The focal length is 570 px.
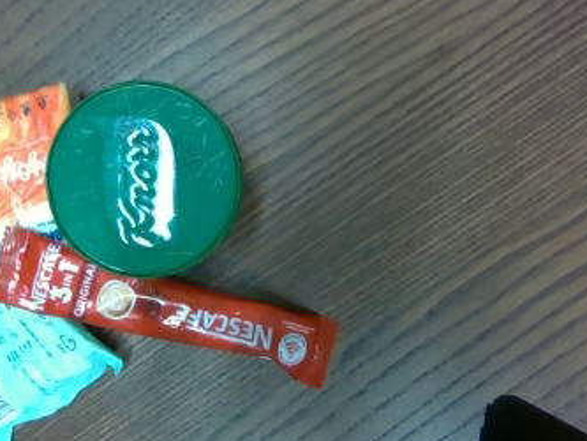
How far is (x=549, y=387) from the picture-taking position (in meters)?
0.293

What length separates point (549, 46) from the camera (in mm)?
280

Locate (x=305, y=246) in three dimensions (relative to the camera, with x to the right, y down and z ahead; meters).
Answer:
(0.005, 0.012, 0.276)

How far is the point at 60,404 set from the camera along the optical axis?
25.8 centimetres

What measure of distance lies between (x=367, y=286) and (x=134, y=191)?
135mm

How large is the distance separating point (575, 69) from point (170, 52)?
0.187 metres

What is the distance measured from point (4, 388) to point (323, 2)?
23.2 centimetres

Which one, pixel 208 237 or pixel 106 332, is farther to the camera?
pixel 106 332

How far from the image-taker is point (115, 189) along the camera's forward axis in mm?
185

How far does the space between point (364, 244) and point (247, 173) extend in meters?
0.064

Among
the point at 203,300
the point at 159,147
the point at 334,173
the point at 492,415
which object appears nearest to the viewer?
the point at 492,415

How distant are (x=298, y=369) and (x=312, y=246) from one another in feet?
0.189

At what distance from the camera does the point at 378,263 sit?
0.280 meters

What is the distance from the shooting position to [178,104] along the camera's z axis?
0.603ft

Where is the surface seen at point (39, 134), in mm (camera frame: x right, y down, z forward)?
(-110, -37, 235)

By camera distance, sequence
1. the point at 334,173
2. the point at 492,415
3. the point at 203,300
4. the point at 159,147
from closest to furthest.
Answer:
the point at 492,415 → the point at 159,147 → the point at 203,300 → the point at 334,173

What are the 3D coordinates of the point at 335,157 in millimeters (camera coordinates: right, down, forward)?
(19, -29, 274)

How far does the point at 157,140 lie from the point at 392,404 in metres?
0.179

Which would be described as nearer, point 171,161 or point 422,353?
point 171,161

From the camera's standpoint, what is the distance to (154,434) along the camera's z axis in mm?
277

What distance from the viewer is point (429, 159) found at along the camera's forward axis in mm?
279

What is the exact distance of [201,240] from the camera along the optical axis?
0.188m

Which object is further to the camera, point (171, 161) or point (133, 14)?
point (133, 14)
